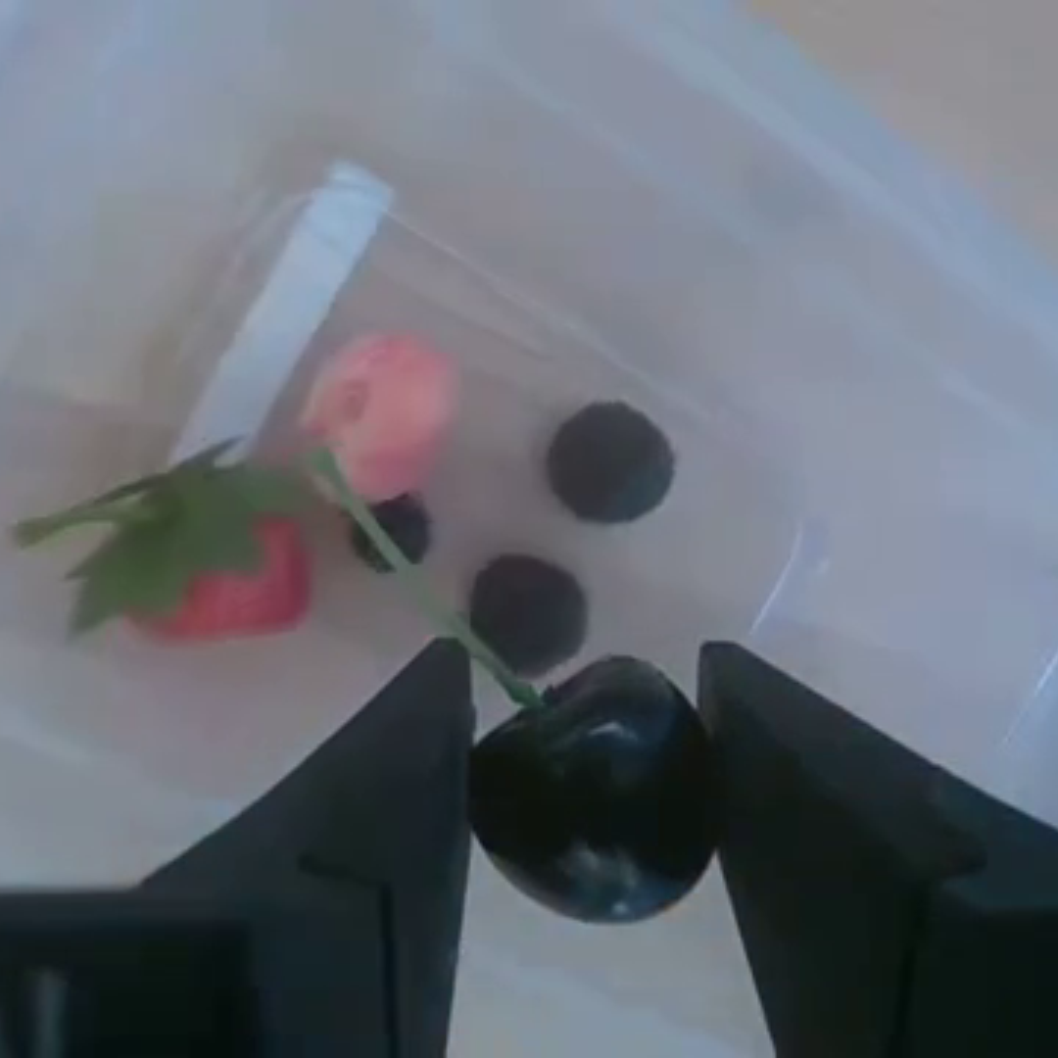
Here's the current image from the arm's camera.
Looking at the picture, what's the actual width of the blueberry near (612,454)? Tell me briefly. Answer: About 0.023 metres, judging by the image.
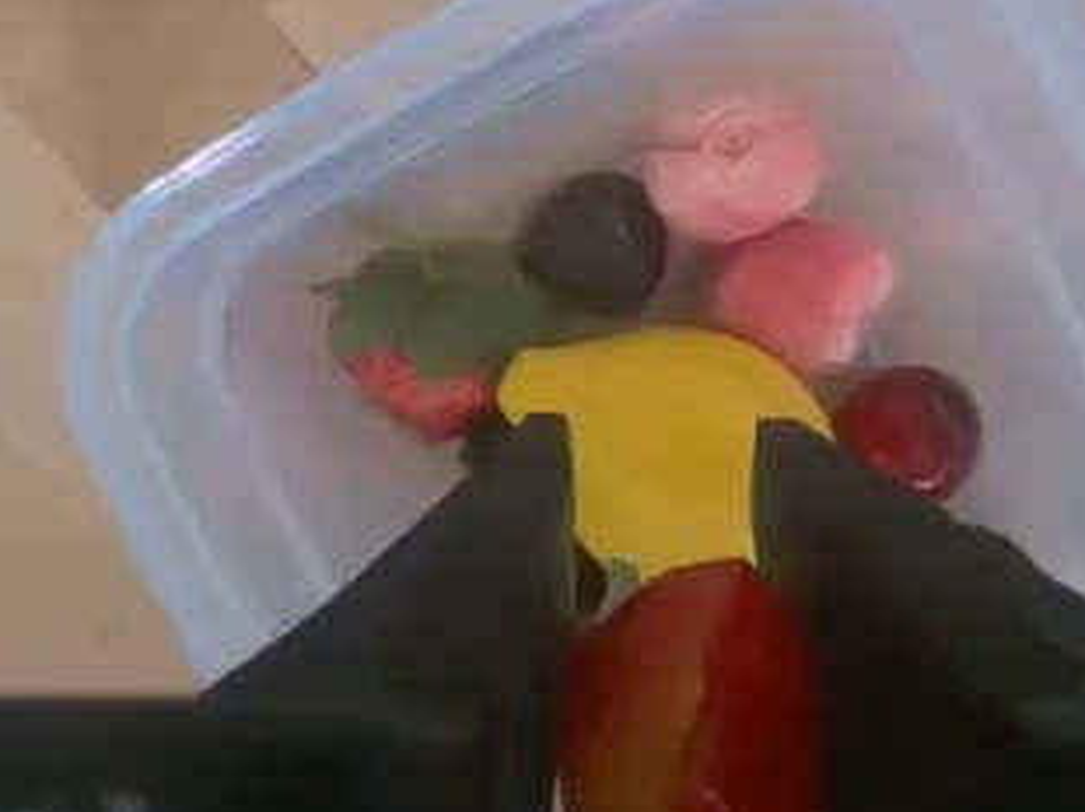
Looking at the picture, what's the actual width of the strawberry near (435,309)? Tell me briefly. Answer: About 0.032 metres, judging by the image.
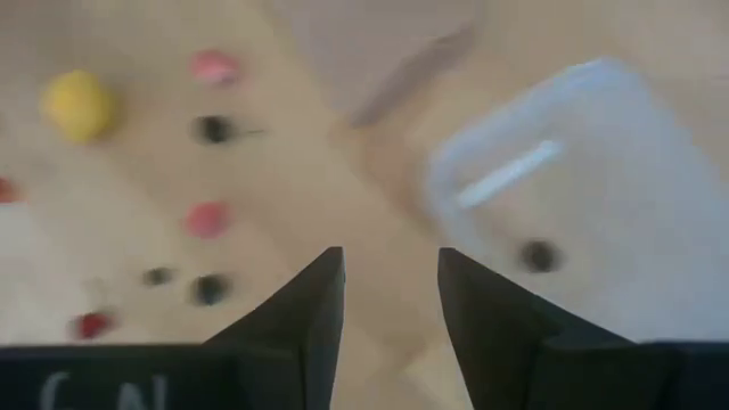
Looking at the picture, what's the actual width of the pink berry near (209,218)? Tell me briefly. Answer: About 0.035 metres, judging by the image.
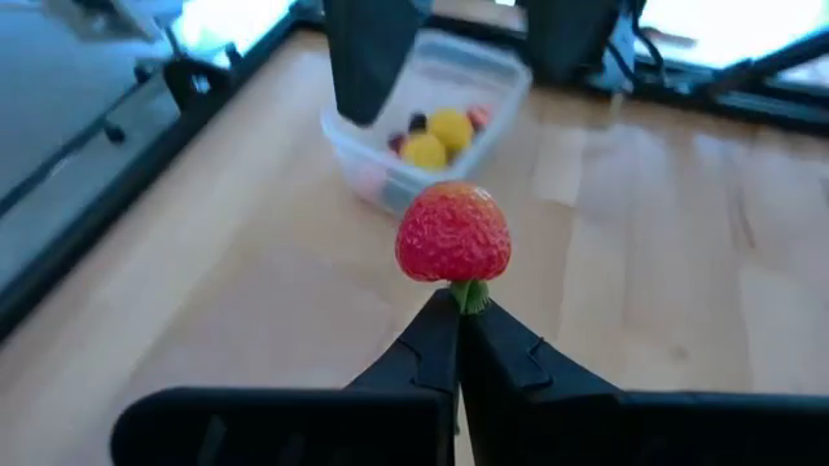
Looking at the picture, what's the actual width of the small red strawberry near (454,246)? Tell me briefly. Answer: About 0.028 metres, judging by the image.
